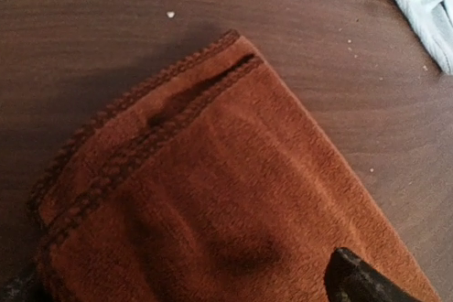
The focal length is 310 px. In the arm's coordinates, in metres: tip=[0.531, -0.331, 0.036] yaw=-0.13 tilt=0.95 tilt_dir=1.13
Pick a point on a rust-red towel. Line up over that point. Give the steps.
Rust-red towel: at (202, 200)
Spot straight below the gripper: (189, 267)
Offset right in the picture ≈ 0.006 m
Offset up in the picture ≈ 0.026 m
Picture right, in the arm's axes = (cos(yaw), sin(yaw)) = (cos(-0.13), sin(-0.13)) = (0.992, -0.130)
Picture up, in the arm's axes = (-sin(yaw), cos(yaw)) = (0.130, 0.992)
Move = offset right × picture right + offset up × picture up = 0.006 × (0.992, -0.130) + 0.026 × (0.130, 0.992) = (0.009, 0.025) m
Target = tip + move = (0.531, -0.331) + (0.009, 0.025) = (0.540, -0.306) m
Distance to move = √(0.009² + 0.025²) = 0.027 m
Lined up to begin with (within 0.02 m)? 0.027 ≥ 0.02, so no
